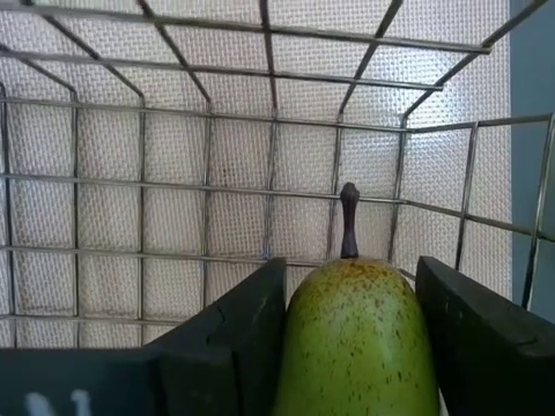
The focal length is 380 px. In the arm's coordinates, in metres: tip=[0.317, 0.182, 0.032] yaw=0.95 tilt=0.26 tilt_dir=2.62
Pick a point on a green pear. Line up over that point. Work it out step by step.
Green pear: pixel (355, 341)
Where the gripper would land: (347, 273)
Error right in the image ≈ -0.001 m
Error up in the image ≈ -0.006 m
Image right, in the arm's axes = (cos(yaw), sin(yaw)) = (cos(0.95), sin(0.95)) = (0.582, 0.813)
Image up, in the arm's axes = (-sin(yaw), cos(yaw)) = (-0.813, 0.582)
Move = error right × image right + error up × image up = -0.001 × (0.582, 0.813) + (-0.006) × (-0.813, 0.582) = (0.004, -0.004) m
New position = tip + move = (0.317, 0.182) + (0.004, -0.004) = (0.321, 0.178) m
Distance to move = √(0.004² + (-0.004)²) = 0.006 m
Lined up before the move (within 0.02 m)? 0.006 < 0.02, so yes
